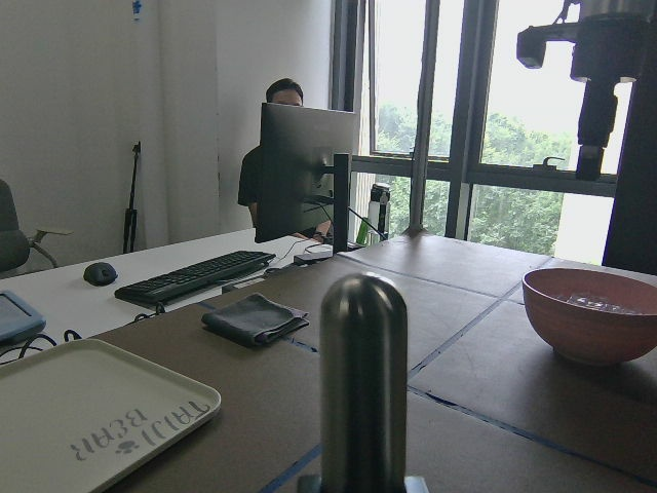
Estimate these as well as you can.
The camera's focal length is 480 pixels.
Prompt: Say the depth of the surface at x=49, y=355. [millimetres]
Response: 612

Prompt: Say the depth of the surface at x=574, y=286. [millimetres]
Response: 767

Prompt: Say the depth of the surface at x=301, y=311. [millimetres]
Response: 778

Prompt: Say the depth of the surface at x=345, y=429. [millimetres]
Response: 107

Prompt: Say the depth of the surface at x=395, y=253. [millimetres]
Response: 1202

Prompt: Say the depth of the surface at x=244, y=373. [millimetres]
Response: 600

